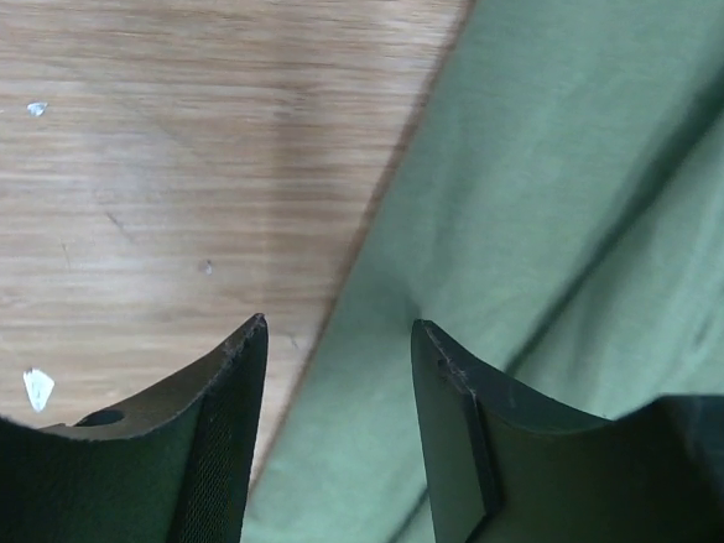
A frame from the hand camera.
Q1. Estimate the camera's range to the point at x=540, y=173. Answer in a sentence.
A1. Looking through the camera, the point at x=540, y=173 is about 14.7 centimeters away.

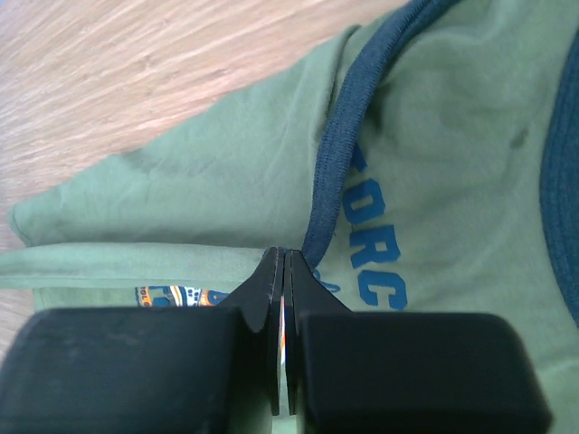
Q2. Estimate the camera's range to the point at x=4, y=199. Answer in a sentence.
A2. Looking through the camera, the point at x=4, y=199 is about 50.3 centimeters away.

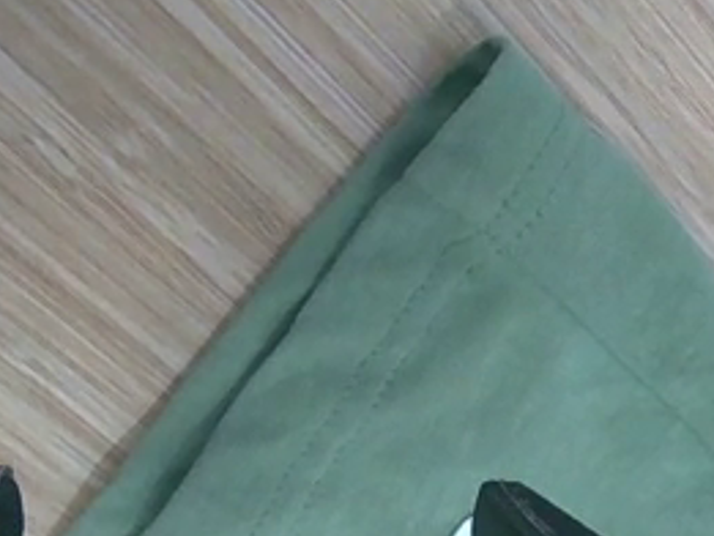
Q3. Estimate the camera's range to the point at x=255, y=127. Answer in a sentence.
A3. Looking through the camera, the point at x=255, y=127 is about 18.5 centimeters away.

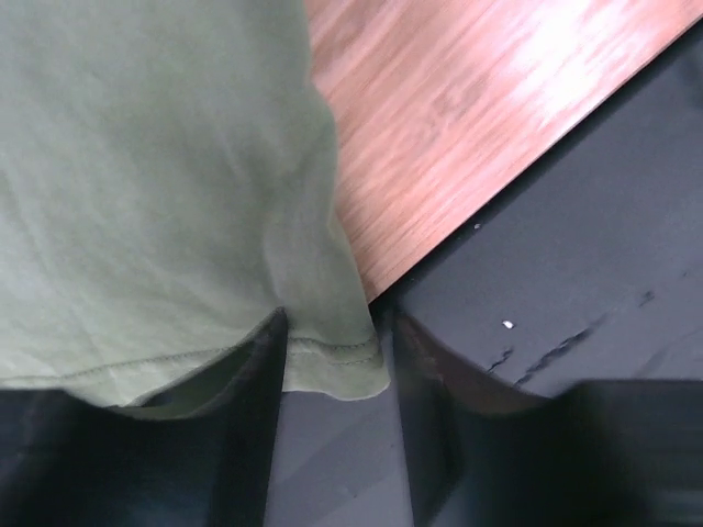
Q4. Estimate the camera's range to the point at x=70, y=427. Answer in a sentence.
A4. Looking through the camera, the point at x=70, y=427 is about 3.3 centimeters away.

